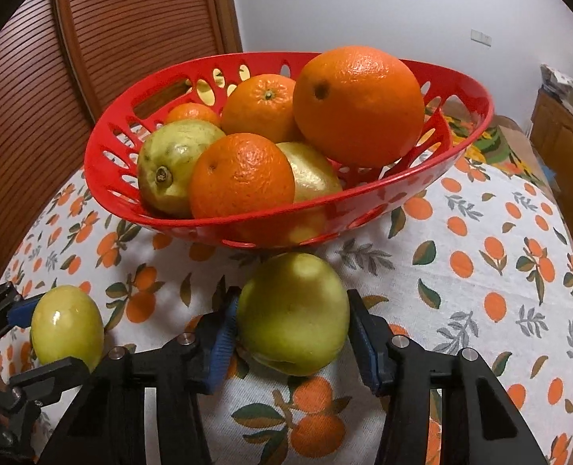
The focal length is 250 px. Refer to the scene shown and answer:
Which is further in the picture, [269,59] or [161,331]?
[269,59]

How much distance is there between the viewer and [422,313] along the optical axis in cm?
12.1

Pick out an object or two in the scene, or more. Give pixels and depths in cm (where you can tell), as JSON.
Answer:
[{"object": "red perforated plastic basket", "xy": [111, 153]}, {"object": "duller green apple-like fruit", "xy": [293, 314], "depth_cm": 8.7}, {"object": "green guava-like fruit", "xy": [172, 164], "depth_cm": 10.2}]

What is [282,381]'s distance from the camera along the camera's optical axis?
0.358 ft

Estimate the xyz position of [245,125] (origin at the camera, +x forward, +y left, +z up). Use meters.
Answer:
(0.153, 0.028, 0.073)

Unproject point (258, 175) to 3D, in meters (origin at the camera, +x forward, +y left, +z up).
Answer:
(0.085, 0.010, 0.020)

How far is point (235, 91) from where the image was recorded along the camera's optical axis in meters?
0.161

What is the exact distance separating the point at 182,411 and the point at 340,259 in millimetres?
125

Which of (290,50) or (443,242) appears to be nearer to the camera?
(443,242)

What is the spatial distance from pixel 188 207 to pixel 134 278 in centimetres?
9.3

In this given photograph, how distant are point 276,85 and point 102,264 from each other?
8.01 inches

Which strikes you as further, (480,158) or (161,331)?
(480,158)

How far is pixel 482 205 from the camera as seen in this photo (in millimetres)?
165

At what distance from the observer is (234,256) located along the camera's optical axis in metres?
0.163

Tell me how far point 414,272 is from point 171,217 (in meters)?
0.145

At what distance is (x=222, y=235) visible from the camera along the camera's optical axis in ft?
0.217

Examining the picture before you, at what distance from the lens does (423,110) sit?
0.358ft

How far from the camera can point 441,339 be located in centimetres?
10.9
